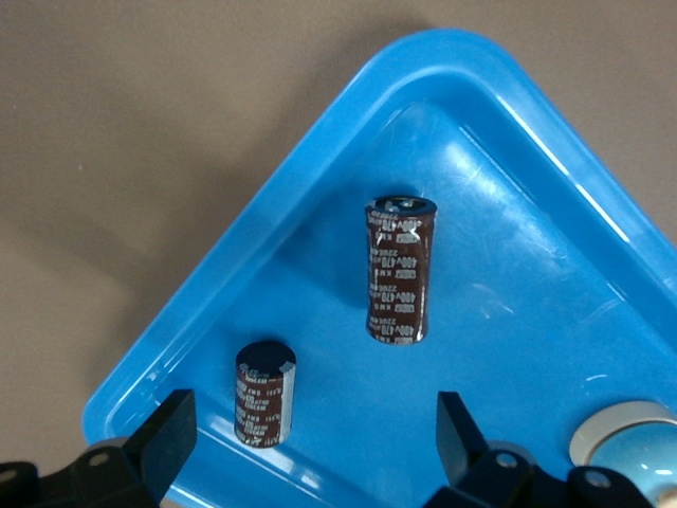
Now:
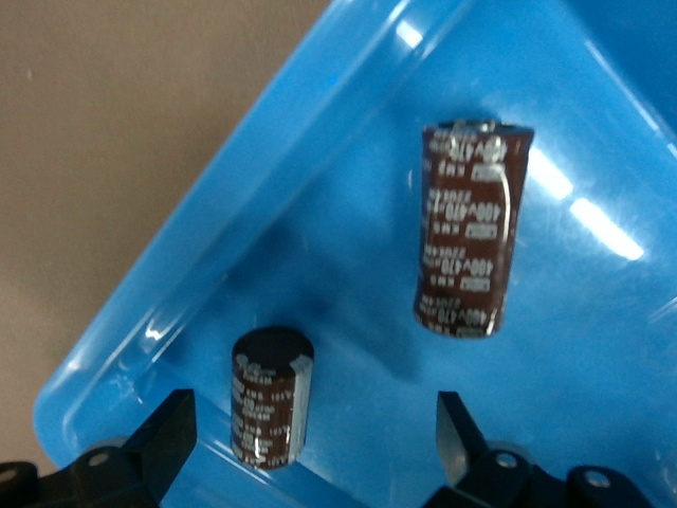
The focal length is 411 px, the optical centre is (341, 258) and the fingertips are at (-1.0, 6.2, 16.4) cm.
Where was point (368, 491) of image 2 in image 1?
[342, 465]
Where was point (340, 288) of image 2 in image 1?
[313, 311]
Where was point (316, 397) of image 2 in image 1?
[299, 392]
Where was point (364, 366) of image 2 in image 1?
[333, 367]
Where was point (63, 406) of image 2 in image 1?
[105, 411]
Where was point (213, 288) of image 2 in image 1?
[218, 315]
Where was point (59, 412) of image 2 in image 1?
[102, 414]
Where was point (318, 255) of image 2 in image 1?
[297, 288]
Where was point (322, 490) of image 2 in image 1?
[307, 467]
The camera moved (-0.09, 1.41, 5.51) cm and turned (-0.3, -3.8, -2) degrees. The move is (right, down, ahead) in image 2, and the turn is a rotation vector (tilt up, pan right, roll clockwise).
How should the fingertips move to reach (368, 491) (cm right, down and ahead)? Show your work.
In image 1: (342, 465)
Lens distortion: small
Corrected for the turn = (342, 465) rotated by (0.3, 3.8, 2) degrees = (362, 463)
Disparity in y = 463 - 491 = -28 px
Pixels from centre = 463 - 258 = 205 px
Depth = (focal length × move down - pixels from centre × move ahead) / disparity = (411 × 1.41 - 205 × 5.51) / (-28) = (579.51 - 1129.55) / (-28) = -550.04 / (-28) = 19.6 cm
Right of the camera = (x - centre x) × depth / focal length = (368 - 341) × 19.6 / 411 = 1.3 cm
Down from the camera = (y - centre y) × depth / focal length = (491 - 258) × 19.6 / 411 = 11.1 cm
From the fingertips = (right, down, depth) - fingertips = (1.3, 11.1, 19.6) - (-1.0, 6.2, 16.4) = (2.3, 4.9, 3.2) cm
Between the fingers? no
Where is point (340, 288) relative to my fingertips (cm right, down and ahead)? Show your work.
In image 1: (313, 311)
Lens distortion: small
Corrected for the turn = (313, 311) rotated by (0.3, 3.8, 2) degrees = (339, 308)
Disparity in y = 308 - 288 = 20 px
Pixels from centre = 308 - 258 = 50 px
Depth = (focal length × move down - pixels from centre × move ahead) / disparity = (411 × 1.41 - 50 × 5.51) / 20 = (579.51 - 275.5) / 20 = 304.01 / 20 = 15.2 cm
Right of the camera = (x - centre x) × depth / focal length = (340 - 341) × 15.2 / 411 = 0.0 cm
Down from the camera = (y - centre y) × depth / focal length = (288 - 258) × 15.2 / 411 = 1.1 cm
From the fingertips = (right, down, depth) - fingertips = (0.0, 1.1, 15.2) - (-1.0, 6.2, 16.4) = (1.0, -5.1, -1.2) cm
Between the fingers? no
